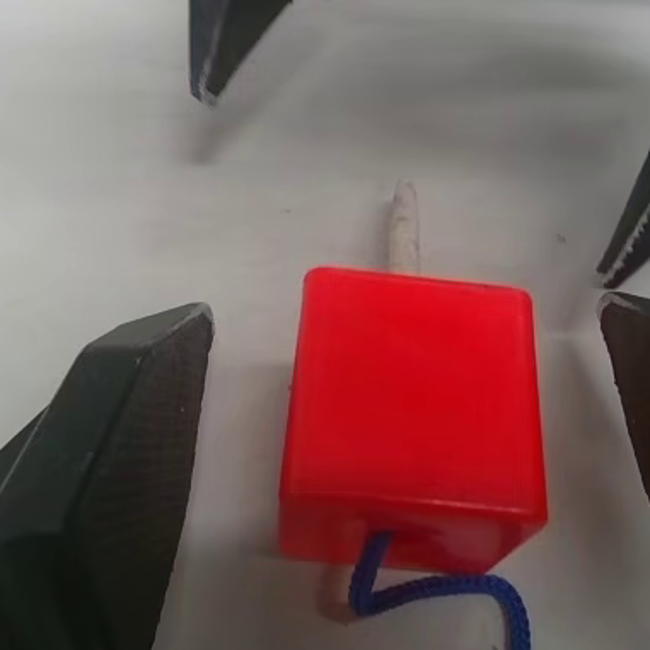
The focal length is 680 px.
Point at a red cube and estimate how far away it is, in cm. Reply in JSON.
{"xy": [413, 422], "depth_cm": 7.7}
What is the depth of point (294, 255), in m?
0.121
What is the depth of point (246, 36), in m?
0.120
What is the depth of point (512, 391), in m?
0.079
